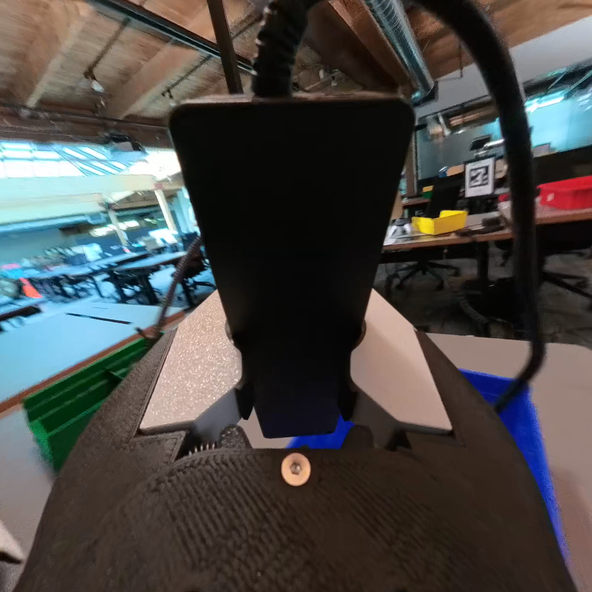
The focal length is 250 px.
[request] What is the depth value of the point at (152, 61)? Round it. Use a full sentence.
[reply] In camera coordinates, the point at (152, 61) has a depth of 3.6 metres.
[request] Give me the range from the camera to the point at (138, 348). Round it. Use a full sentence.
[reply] In this image, the depth of the point at (138, 348) is roughly 0.7 metres.
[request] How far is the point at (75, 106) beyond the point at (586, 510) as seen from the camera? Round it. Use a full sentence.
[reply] The point at (75, 106) sits deeper in the scene than the point at (586, 510), by 4.0 metres.
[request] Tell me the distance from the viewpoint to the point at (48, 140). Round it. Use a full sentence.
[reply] The camera is separated from the point at (48, 140) by 4.1 metres.
